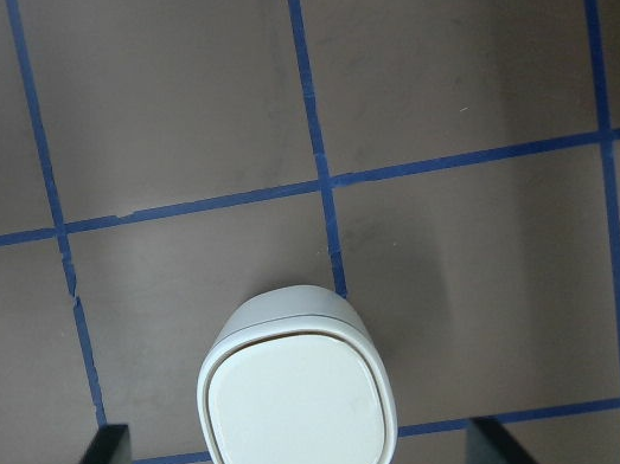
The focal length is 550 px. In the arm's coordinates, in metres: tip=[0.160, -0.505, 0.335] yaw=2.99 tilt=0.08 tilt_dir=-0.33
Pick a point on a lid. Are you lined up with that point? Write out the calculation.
Lid: at (296, 426)
Where the gripper would land: (299, 270)
Gap right in the image ~ -0.002 m
Gap up in the image ~ -0.085 m
Image right, in the arm's axes = (cos(yaw), sin(yaw)) = (cos(2.99), sin(2.99)) = (-0.989, 0.151)
Image up, in the arm's axes = (-sin(yaw), cos(yaw)) = (-0.151, -0.989)
Move = gap right * image right + gap up * image up = -0.002 * (-0.989, 0.151) + (-0.085) * (-0.151, -0.989) = (0.015, 0.084) m
Target = tip + move = (0.160, -0.505) + (0.015, 0.084) = (0.175, -0.421) m
Length of the move = sqrt(0.015**2 + 0.084**2) = 0.085 m
Lined up (within 0.02 m)? 0.085 >= 0.02, so no
